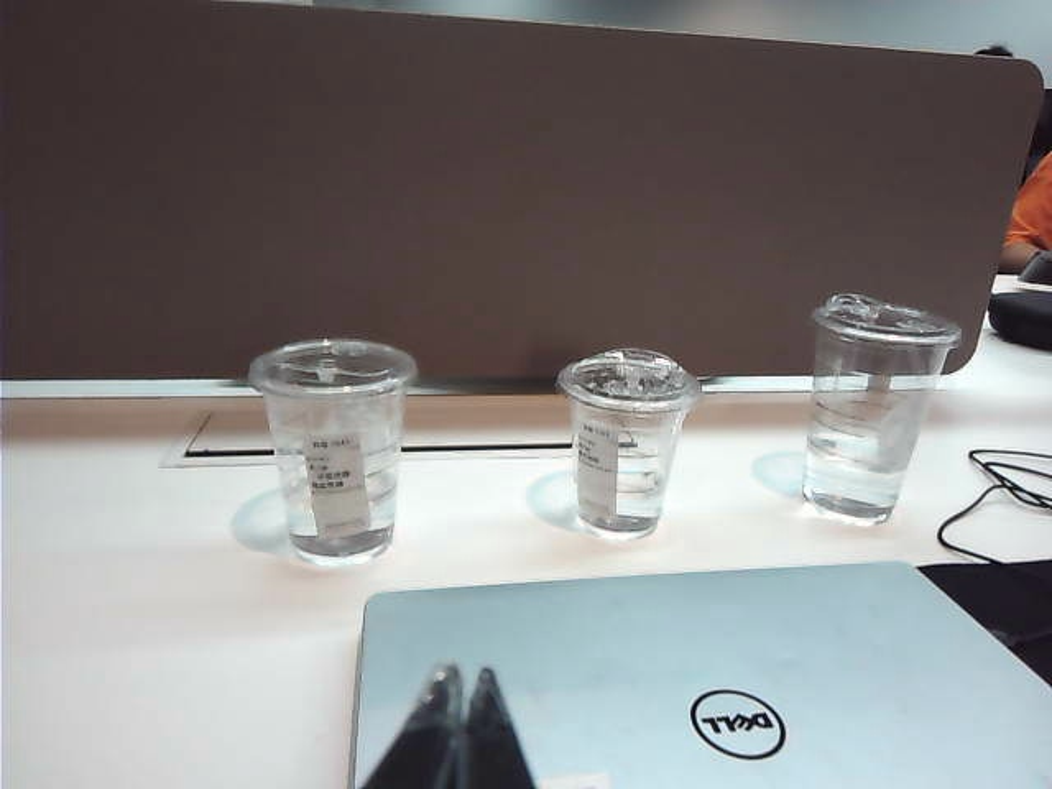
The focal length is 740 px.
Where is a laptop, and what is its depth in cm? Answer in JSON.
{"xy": [845, 674], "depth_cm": 36.4}
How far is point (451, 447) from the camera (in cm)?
64.5
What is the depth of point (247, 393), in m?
0.745
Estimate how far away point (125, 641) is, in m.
0.392
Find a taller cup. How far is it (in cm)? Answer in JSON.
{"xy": [334, 393], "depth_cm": 41.7}
